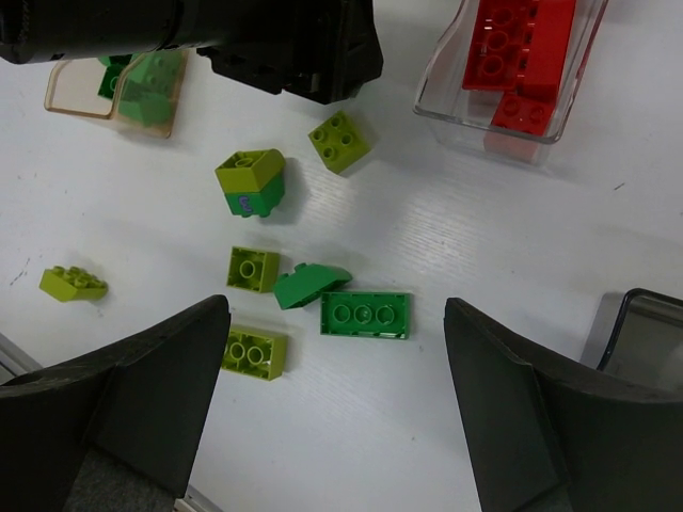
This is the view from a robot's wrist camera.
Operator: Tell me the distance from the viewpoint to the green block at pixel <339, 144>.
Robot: Approx. 298 mm
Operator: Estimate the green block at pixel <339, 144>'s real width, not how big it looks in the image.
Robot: Approx. 32 mm
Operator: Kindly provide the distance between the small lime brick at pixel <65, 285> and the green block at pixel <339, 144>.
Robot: Approx. 279 mm
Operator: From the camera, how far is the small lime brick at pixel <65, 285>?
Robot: Approx. 371 mm
